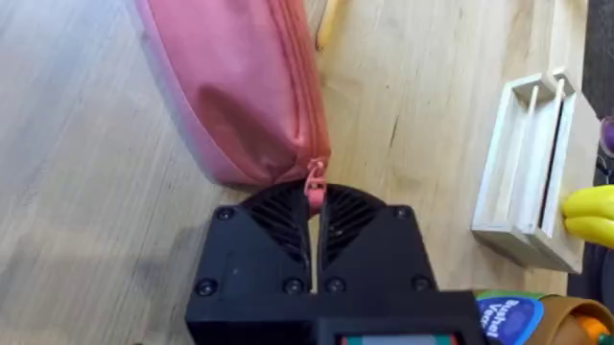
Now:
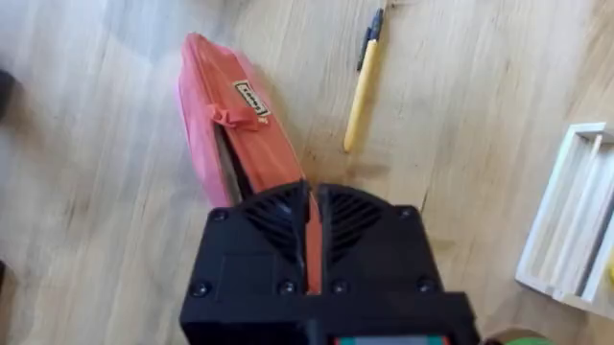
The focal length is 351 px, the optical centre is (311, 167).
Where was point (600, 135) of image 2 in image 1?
[536, 86]
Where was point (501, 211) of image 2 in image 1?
[459, 155]
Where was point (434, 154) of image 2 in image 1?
[403, 81]
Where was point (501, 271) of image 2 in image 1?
[460, 221]
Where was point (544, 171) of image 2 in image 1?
[489, 122]
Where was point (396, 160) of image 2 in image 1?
[369, 77]
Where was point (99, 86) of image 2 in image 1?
out of view
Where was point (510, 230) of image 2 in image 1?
[466, 177]
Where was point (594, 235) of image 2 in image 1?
[542, 176]
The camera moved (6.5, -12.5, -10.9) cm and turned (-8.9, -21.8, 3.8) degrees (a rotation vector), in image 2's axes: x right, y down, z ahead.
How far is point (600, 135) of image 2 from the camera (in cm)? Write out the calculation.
Match in image 1: (536, 86)
Lens distortion: small
With the camera's turn undone = (536, 86) rotated by (8.9, 21.8, -3.8) degrees = (821, -58)
Shift in x = 821 - 600 = 221 px
Pixels from centre = 821 - 311 = 510 px
Depth = (focal length · move right - pixels from centre · move ahead) / shift = (351 · 6.5 - 510 · (-10.9)) / 221 = (2281.5 - (-5559)) / 221 = 7840.5 / 221 = 35.5 cm
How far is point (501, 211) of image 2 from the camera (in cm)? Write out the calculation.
Match in image 1: (459, 155)
Lens distortion: small
With the camera's turn undone = (459, 155) rotated by (8.9, 21.8, -3.8) degrees = (661, 68)
Shift in x = 661 - 501 = 160 px
Pixels from centre = 661 - 311 = 350 px
Depth = (focal length · move right - pixels from centre · move ahead) / shift = (351 · 6.5 - 350 · (-10.9)) / 160 = (2281.5 - (-3815)) / 160 = 6096.5 / 160 = 38.1 cm
